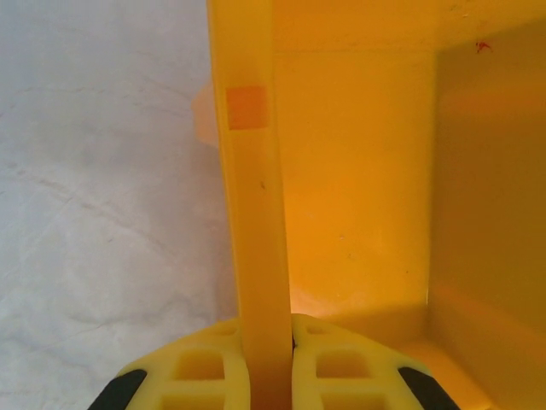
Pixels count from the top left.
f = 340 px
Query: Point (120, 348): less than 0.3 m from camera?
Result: yes
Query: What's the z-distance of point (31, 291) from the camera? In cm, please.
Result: The distance from the camera to point (31, 291) is 13.3 cm.
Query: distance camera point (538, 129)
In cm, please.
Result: Measured from the camera, point (538, 129) is 11.3 cm away.
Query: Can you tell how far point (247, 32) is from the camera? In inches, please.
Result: The camera is separated from point (247, 32) by 2.1 in.
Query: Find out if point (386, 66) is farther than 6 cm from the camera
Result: yes
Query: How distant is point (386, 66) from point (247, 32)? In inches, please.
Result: The vector from point (247, 32) to point (386, 66) has a length of 4.4 in.
